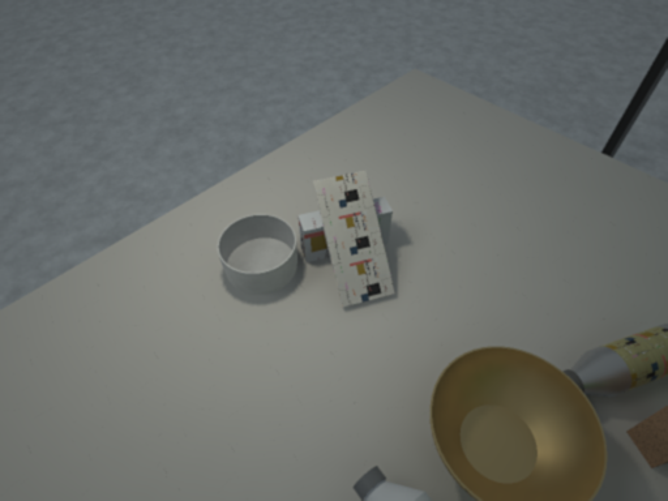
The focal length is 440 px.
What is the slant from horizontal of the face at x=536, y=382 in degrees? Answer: 56°
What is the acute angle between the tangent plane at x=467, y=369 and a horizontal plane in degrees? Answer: 60°
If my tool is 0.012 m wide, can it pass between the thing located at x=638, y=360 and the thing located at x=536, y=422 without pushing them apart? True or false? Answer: true
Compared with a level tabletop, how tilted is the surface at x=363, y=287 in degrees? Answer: 38°
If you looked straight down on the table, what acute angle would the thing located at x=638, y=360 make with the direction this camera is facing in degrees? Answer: 71°
